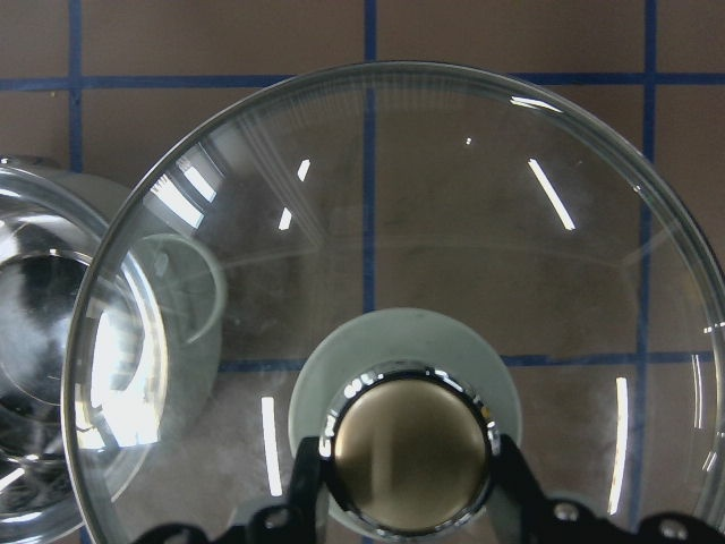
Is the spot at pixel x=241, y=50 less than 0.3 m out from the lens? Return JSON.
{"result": false}
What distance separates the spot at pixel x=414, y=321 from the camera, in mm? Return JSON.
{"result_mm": 171}
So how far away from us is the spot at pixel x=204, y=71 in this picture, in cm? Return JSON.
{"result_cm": 42.8}
